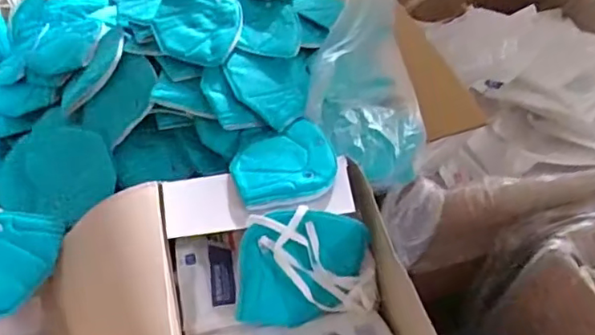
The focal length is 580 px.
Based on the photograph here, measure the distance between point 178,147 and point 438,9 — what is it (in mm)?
568

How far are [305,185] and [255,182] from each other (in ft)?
0.156

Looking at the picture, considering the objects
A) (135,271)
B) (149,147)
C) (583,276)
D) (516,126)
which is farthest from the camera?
(516,126)

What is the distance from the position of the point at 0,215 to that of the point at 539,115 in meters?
0.677

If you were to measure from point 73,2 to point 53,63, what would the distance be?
0.215m

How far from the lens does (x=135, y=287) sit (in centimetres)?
46.8

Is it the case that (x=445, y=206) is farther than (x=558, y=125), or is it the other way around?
(x=558, y=125)

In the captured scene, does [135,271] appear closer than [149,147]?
Yes

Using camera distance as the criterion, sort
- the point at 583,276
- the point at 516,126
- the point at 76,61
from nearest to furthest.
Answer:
the point at 583,276 < the point at 76,61 < the point at 516,126

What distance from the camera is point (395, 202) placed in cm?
62.8

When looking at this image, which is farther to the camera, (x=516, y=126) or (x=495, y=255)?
(x=516, y=126)

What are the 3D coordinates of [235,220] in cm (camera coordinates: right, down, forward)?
(-5.7, 4.9, 53.0)

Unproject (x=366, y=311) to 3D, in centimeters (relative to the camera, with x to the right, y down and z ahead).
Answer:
(6.3, 13.2, 53.2)

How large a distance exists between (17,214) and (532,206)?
0.548 meters

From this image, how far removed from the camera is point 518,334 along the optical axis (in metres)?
0.612

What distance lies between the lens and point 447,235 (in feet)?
2.145

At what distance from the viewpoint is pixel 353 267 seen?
536 millimetres

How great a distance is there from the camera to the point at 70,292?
1.839ft

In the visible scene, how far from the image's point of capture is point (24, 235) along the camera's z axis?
1.900ft

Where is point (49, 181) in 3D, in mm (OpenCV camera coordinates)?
(-275, 16, 636)

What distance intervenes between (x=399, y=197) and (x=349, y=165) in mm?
83

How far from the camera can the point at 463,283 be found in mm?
675

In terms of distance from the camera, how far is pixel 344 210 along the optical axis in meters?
0.548
